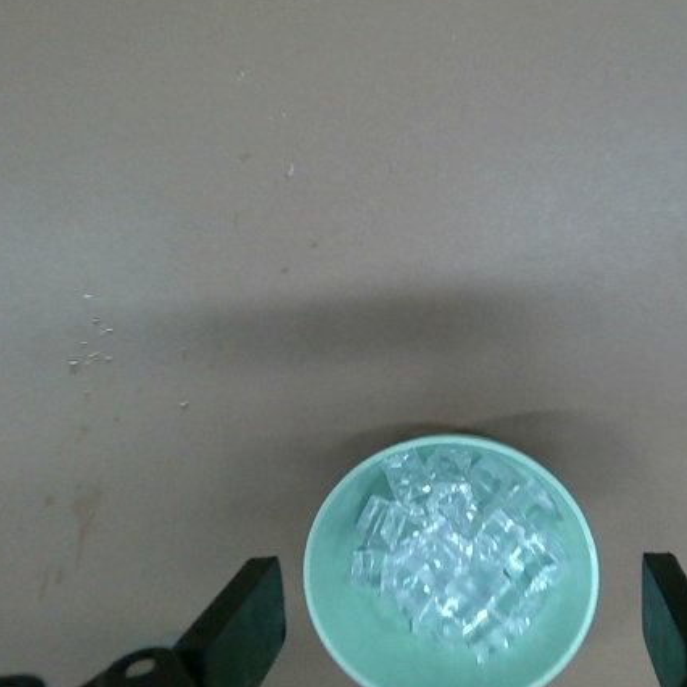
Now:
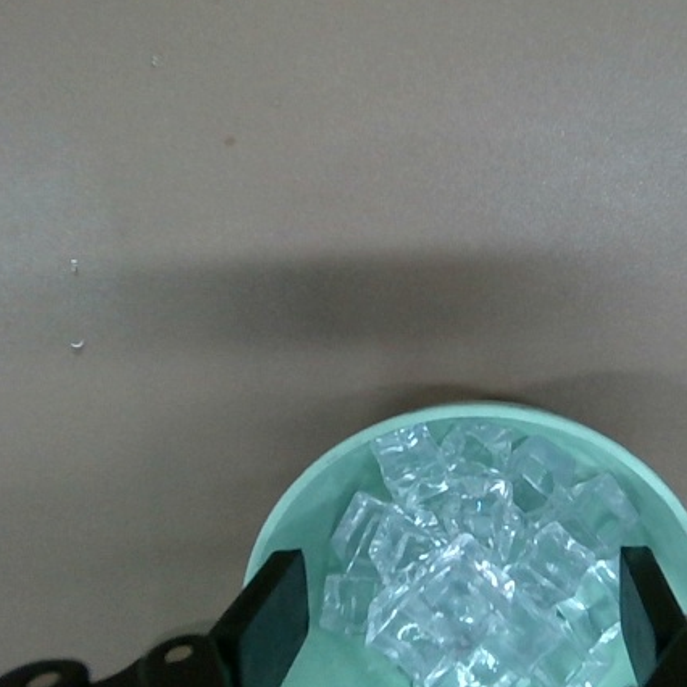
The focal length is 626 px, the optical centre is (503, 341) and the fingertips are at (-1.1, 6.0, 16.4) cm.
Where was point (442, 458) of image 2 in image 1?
[426, 471]
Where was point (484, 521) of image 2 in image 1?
[453, 509]
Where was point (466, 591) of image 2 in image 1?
[443, 556]
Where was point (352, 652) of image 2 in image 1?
[371, 604]
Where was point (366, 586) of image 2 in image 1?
[380, 556]
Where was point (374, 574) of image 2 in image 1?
[385, 547]
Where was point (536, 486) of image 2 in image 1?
[487, 488]
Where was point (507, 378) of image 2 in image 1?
[472, 418]
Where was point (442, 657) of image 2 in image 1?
[429, 599]
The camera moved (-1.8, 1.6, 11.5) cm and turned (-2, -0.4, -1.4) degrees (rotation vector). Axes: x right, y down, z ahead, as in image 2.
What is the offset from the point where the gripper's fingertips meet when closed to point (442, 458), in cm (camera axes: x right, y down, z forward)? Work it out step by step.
Match in image 1: (426, 471)
Lens distortion: small
With the camera's turn undone = (426, 471) rotated by (2, 0.4, 1.4) degrees = (428, 446)
Parallax in x = 428 - 442 = -14 px
Pixels from centre = 428 - 503 = -75 px
Depth = (focal length × move right - pixels from centre × move ahead) / parallax = (626 × (-1.8) - (-75) × 11.5) / (-14) = (-1126.8 - (-862.5)) / (-14) = -264.3 / (-14) = 18.9 cm
Right of the camera = (x - centre x) × depth / focal length = (442 - 503) × 18.9 / 626 = -1.8 cm
Down from the camera = (y - centre y) × depth / focal length = (458 - 341) × 18.9 / 626 = 3.5 cm
Offset = (right, down, depth) - fingertips = (-1.8, 3.5, 18.9) - (-1.1, 6.0, 16.4) = (-0.7, -2.5, 2.5) cm
Is that point where the fingertips would close? no
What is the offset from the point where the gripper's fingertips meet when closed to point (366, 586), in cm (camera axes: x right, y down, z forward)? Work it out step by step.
Match in image 1: (380, 556)
Lens distortion: small
With the camera's turn undone = (380, 556) rotated by (2, 0.4, 1.4) degrees = (381, 529)
Parallax in y = 529 - 586 = -57 px
Pixels from centre = 529 - 341 = 188 px
Depth = (focal length × move down - pixels from centre × move ahead) / parallax = (626 × 1.6 - 188 × 11.5) / (-57) = (1001.6 - 2162) / (-57) = -1160.4 / (-57) = 20.4 cm
Right of the camera = (x - centre x) × depth / focal length = (366 - 503) × 20.4 / 626 = -4.5 cm
Down from the camera = (y - centre y) × depth / focal length = (586 - 341) × 20.4 / 626 = 8.0 cm
Offset = (right, down, depth) - fingertips = (-4.5, 8.0, 20.4) - (-1.1, 6.0, 16.4) = (-3.4, 2.0, 4.0) cm
Is that point where the fingertips would close? no
